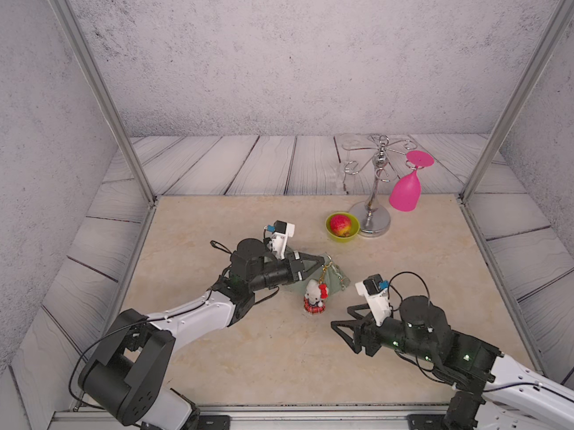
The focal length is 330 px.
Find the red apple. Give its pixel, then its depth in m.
(340, 224), 1.077 m
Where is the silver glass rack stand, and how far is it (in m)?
(371, 218), 1.146 m
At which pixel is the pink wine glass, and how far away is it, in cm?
(404, 194), 99.1 cm
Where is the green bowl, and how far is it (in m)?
(342, 227), 1.068 m
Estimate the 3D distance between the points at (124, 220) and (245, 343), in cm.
56.9
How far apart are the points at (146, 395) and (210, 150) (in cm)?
82.8
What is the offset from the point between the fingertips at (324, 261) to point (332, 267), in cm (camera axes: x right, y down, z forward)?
2.1, 1.8, 1.6
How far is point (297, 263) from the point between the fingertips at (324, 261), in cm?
7.8
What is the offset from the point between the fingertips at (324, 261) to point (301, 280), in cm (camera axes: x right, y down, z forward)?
-5.6, 3.6, -5.1
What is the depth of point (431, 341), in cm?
56.1
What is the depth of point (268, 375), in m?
0.838
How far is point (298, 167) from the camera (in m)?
1.174
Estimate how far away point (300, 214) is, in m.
1.186
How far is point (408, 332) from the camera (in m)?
0.574
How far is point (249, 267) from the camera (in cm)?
66.1
